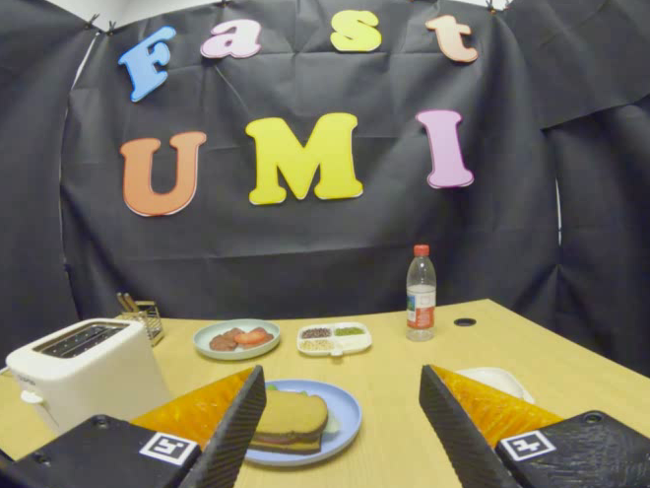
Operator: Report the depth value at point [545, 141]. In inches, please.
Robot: It's about 34.7 inches away.
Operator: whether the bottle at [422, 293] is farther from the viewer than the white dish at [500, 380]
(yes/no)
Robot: yes
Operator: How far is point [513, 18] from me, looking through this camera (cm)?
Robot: Maybe 78.5 centimeters.
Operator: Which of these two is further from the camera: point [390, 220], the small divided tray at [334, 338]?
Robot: Point [390, 220] is the farther one.
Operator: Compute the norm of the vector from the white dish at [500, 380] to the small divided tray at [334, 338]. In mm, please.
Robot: 375 millimeters
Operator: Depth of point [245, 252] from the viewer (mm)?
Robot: Around 974 millimeters.
